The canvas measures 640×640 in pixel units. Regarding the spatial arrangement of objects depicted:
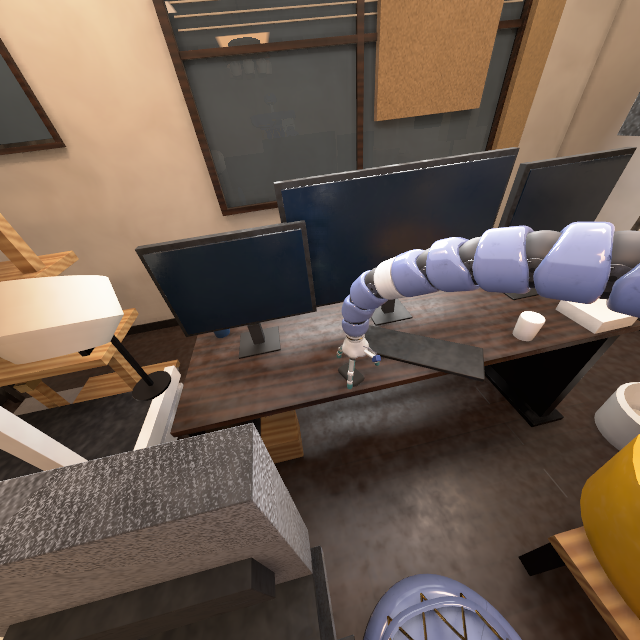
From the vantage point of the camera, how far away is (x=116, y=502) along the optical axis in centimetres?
30.6

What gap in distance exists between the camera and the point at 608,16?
175.2 centimetres

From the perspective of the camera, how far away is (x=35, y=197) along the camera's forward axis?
1.746 m

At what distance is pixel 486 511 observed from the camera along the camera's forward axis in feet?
3.898

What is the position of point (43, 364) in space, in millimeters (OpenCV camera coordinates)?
(-1418, 228, 1289)

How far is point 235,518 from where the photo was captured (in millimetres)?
319

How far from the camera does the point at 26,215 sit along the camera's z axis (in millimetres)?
1797

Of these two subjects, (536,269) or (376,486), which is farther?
(376,486)

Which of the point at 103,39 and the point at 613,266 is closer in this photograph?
the point at 613,266

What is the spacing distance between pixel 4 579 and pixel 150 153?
2181 mm

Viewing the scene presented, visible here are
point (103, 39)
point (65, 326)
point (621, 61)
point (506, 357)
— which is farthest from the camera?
point (621, 61)

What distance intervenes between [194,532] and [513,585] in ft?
4.583

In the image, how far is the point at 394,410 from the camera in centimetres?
162.7

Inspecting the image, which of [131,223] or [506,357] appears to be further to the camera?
[131,223]

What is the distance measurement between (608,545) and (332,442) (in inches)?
43.05

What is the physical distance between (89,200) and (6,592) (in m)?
2.301

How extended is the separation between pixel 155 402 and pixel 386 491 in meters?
1.340

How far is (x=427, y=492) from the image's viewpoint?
4.161 ft

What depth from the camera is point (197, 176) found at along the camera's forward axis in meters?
1.852

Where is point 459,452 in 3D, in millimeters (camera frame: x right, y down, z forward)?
(775, 737, 1397)

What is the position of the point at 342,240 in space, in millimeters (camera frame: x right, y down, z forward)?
(83, -294, 928)

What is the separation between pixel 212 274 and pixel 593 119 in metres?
3.099

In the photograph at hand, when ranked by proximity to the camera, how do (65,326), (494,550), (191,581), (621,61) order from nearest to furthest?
(191,581), (65,326), (494,550), (621,61)
